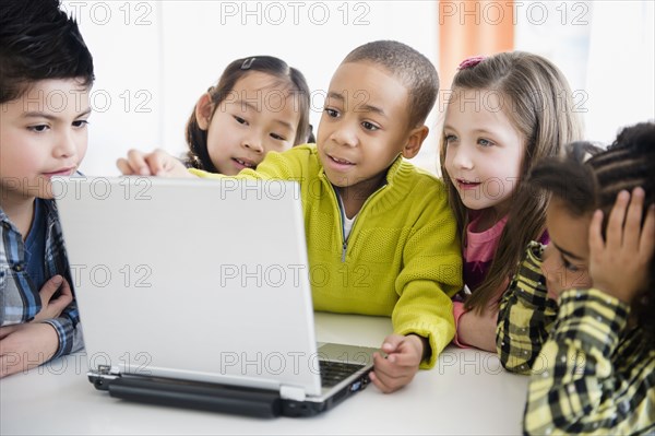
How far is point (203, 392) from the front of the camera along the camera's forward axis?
928 mm

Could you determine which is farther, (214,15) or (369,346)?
(214,15)

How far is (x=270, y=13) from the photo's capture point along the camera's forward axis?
3418 millimetres

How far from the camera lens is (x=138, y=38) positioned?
3.44 metres

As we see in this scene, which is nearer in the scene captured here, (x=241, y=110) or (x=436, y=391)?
(x=436, y=391)

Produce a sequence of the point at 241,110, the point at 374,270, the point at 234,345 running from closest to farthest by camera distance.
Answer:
the point at 234,345 < the point at 374,270 < the point at 241,110

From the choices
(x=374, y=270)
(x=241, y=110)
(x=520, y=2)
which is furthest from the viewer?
(x=520, y=2)

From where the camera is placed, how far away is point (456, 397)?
0.98 m

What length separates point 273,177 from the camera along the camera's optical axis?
1.39 m

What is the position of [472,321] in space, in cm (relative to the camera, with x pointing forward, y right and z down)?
(121, 22, 16)

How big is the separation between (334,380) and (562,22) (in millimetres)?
2398

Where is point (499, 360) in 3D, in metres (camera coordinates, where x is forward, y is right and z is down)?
(1.12, 0.24, 0.20)

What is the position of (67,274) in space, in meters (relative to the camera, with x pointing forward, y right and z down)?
(1.31, -0.42, 0.09)

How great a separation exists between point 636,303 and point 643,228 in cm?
8

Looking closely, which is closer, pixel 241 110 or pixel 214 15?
pixel 241 110

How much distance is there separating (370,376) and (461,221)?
0.42m

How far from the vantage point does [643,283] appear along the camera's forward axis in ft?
2.79

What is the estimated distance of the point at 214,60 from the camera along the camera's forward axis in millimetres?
3545

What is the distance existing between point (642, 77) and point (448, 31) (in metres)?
0.86

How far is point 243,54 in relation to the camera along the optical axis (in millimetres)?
3494

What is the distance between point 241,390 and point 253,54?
8.87 feet

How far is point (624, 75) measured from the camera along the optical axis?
9.21 ft

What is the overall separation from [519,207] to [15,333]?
765 mm
